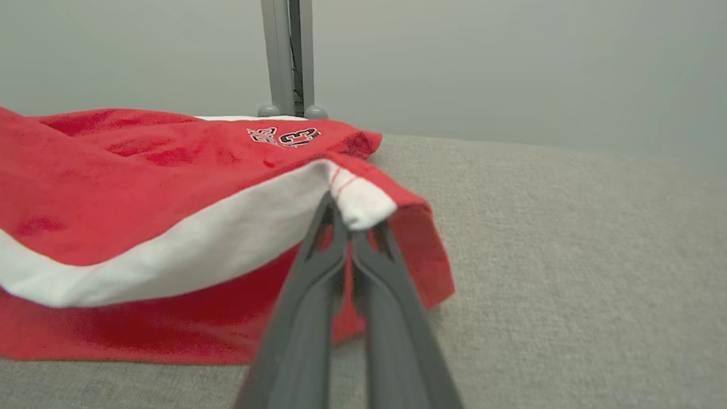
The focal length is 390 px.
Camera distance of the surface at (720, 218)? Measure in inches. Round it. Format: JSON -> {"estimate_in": 10}
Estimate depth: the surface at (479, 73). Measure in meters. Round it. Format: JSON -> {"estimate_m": 0.57}
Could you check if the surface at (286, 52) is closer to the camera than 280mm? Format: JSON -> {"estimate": false}
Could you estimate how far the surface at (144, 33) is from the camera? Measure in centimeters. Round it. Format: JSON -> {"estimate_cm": 56}
